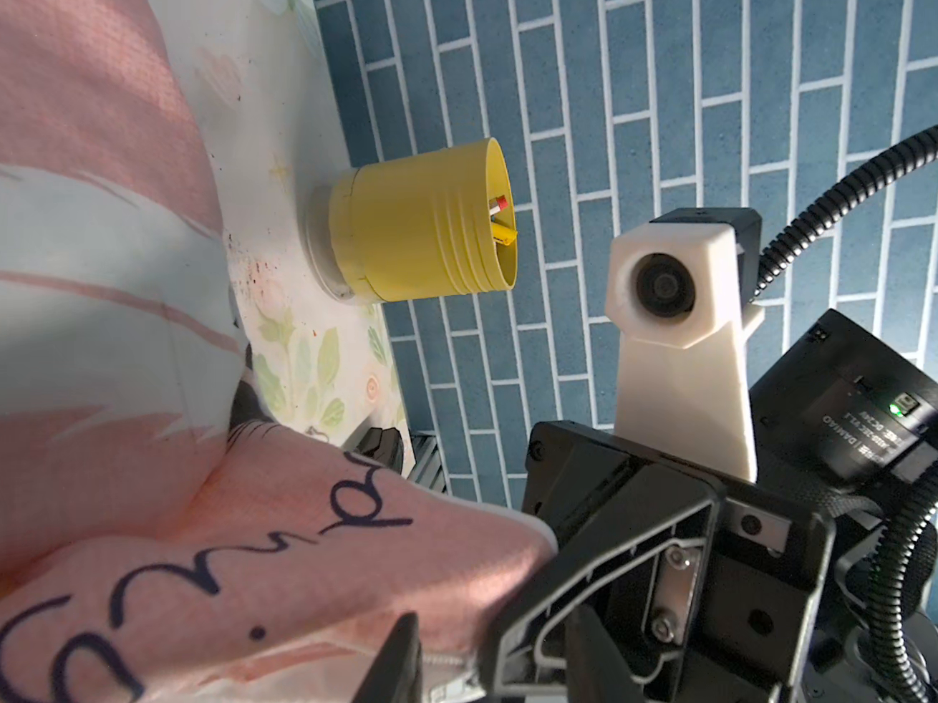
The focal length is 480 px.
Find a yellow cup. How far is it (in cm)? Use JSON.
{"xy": [413, 242], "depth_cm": 36.8}
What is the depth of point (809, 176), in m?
0.446
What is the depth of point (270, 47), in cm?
36.3
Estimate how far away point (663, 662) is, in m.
0.142
